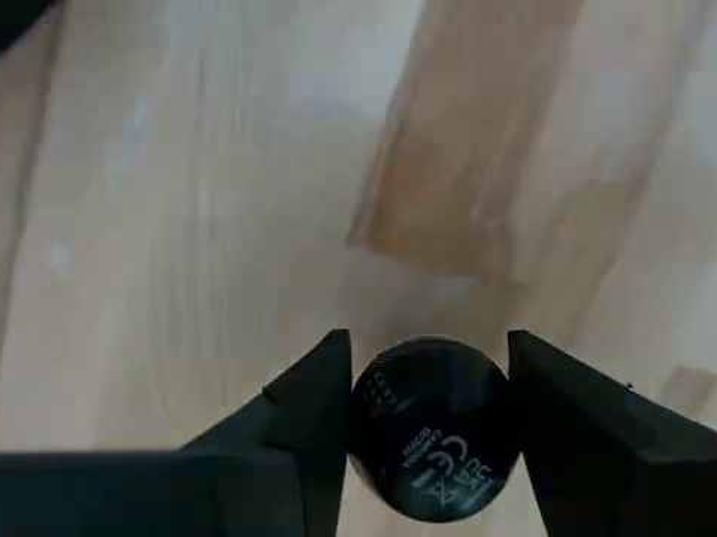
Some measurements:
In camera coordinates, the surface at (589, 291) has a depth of 131 millimetres.
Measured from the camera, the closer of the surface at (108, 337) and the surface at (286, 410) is the surface at (286, 410).
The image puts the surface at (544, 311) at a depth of 131 millimetres.
